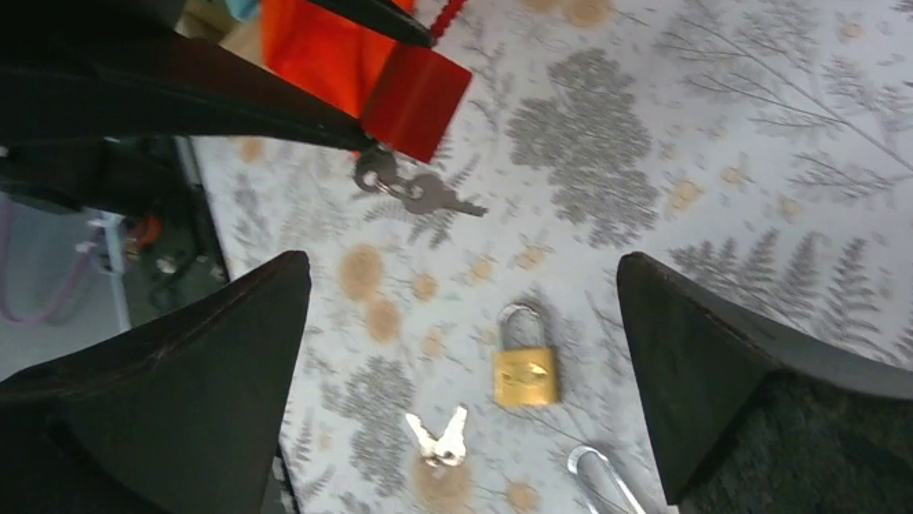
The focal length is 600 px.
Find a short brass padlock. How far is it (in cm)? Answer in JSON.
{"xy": [523, 365], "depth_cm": 33.8}
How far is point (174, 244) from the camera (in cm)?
52.6
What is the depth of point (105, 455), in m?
0.065
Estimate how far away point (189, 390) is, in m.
0.085
